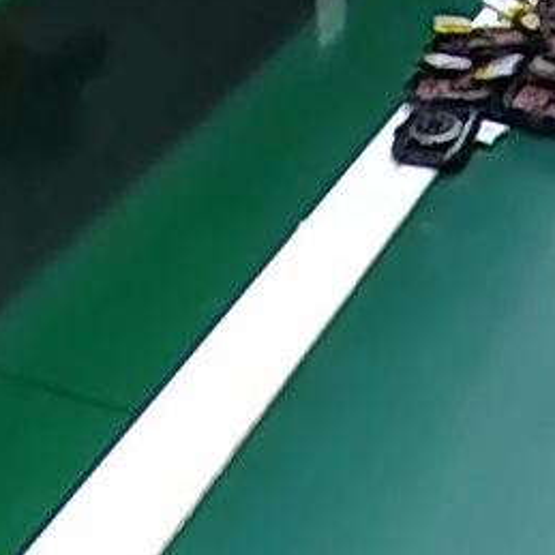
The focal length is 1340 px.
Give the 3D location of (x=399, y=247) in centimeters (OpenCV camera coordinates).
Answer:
(5.4, -1.4, 59.8)

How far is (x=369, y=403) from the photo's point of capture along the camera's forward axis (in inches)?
20.15

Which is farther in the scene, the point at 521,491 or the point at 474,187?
the point at 474,187

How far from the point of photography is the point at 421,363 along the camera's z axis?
1.755 feet

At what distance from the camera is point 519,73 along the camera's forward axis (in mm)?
699

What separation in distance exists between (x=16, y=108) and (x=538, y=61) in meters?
0.84

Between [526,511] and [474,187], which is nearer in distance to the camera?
[526,511]

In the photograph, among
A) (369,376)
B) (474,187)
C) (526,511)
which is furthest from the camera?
(474,187)

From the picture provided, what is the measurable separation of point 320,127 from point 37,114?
23.70 inches

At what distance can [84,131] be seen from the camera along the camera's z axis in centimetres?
152.4

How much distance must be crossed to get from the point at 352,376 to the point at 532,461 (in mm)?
79

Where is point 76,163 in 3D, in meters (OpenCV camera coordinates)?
(-0.230, -0.130, 1.518)

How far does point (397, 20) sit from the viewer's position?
0.90 metres

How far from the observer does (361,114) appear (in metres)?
0.92

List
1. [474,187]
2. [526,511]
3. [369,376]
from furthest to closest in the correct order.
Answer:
[474,187] → [369,376] → [526,511]

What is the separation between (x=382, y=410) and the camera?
50.7cm

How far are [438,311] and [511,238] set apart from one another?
63 millimetres

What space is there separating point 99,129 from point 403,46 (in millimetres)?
711

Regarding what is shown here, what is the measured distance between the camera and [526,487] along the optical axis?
475 mm

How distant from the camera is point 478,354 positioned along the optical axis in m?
0.54

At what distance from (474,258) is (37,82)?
2.969 ft

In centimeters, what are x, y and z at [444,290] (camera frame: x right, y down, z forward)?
(7.0, 0.5, 57.0)

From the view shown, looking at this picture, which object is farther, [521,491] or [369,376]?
[369,376]
